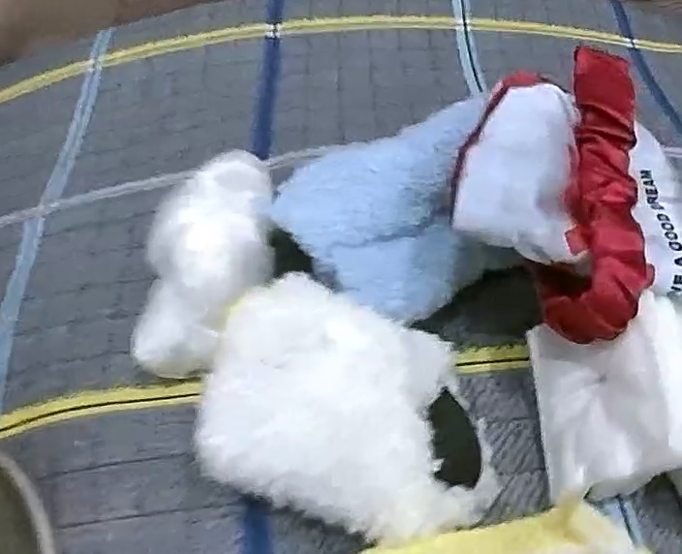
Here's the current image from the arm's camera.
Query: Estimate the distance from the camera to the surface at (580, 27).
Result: About 31.7cm.
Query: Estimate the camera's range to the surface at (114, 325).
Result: About 20.1cm.
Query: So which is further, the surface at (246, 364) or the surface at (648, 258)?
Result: The surface at (648, 258).
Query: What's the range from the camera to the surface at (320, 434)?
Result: About 12.3cm.
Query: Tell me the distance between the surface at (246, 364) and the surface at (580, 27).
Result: About 30.0cm.
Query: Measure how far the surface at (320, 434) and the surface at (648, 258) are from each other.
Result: About 10.2cm.
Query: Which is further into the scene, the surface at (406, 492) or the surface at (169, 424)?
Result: The surface at (169, 424).
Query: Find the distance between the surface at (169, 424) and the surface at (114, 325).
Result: About 4.8cm.
